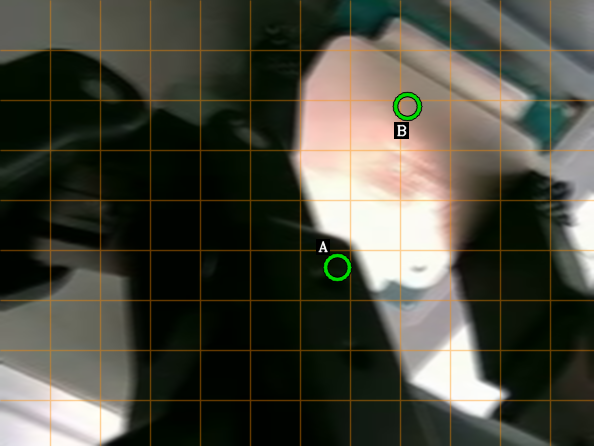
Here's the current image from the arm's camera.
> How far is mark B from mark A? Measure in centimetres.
Around 5.7 cm.
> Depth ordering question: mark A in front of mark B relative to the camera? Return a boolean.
true
